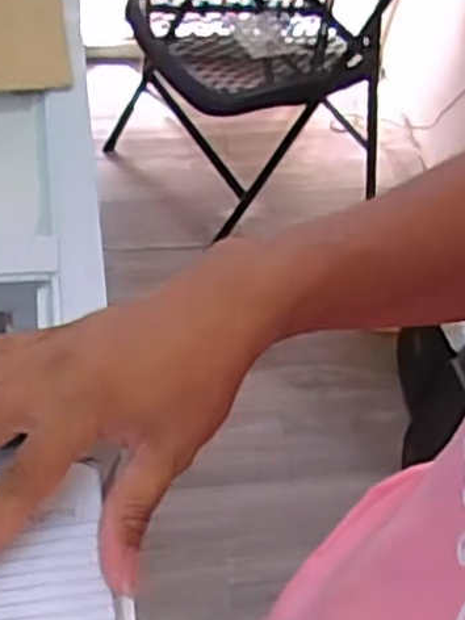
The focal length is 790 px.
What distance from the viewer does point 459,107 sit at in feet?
6.073

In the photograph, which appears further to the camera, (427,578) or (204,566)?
(204,566)

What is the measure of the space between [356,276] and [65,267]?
6.35 inches

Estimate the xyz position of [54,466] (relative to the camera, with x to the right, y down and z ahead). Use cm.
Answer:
(-7.5, 6.6, 32.5)

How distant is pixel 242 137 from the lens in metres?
2.035

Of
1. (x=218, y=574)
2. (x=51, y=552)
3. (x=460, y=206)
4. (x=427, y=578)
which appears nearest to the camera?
(x=427, y=578)

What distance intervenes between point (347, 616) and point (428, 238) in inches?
7.39

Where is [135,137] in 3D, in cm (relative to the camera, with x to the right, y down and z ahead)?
(-24.4, -42.8, 198.4)

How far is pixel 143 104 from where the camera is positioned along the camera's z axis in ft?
6.622

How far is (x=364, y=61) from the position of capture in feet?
5.190

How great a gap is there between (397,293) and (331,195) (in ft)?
5.476

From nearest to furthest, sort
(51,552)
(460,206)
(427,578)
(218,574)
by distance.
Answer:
(427,578), (51,552), (460,206), (218,574)

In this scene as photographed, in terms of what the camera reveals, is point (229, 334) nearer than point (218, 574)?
Yes

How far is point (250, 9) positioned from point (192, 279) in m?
1.501

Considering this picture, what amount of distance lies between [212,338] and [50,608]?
134 millimetres

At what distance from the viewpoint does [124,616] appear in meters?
0.328

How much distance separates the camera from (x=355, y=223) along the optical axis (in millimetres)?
399

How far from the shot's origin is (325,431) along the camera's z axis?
1663 mm

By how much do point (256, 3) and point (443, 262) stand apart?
147.6 centimetres

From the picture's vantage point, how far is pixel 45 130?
19.91 inches

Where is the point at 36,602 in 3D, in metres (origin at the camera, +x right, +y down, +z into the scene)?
(-0.083, 0.124, 0.323)

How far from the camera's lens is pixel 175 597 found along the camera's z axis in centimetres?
136.8

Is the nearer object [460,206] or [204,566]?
[460,206]
